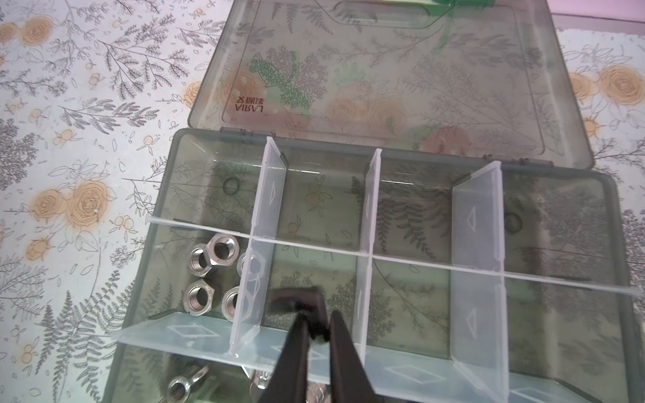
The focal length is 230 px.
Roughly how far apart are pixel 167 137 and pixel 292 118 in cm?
12.5

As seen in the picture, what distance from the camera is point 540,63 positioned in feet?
0.656

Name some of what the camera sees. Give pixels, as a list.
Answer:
- small black nut [296,298]

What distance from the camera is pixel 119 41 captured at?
0.830 ft

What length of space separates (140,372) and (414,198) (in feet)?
0.773

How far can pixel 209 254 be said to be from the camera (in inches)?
6.71

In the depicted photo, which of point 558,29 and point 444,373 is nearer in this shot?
point 444,373

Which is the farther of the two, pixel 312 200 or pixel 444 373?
pixel 312 200

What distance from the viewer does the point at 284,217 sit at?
197 millimetres

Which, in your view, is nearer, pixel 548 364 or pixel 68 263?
pixel 548 364

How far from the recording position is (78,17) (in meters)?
0.264

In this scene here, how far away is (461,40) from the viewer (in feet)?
0.736

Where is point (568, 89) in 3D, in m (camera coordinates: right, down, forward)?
(0.196, -0.078, 0.178)

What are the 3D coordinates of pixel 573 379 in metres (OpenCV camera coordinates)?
(0.169, 0.114, 0.150)

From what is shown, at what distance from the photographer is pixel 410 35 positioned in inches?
9.02

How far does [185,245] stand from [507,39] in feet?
1.144

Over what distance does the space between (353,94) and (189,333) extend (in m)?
0.224

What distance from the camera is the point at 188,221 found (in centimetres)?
18.8
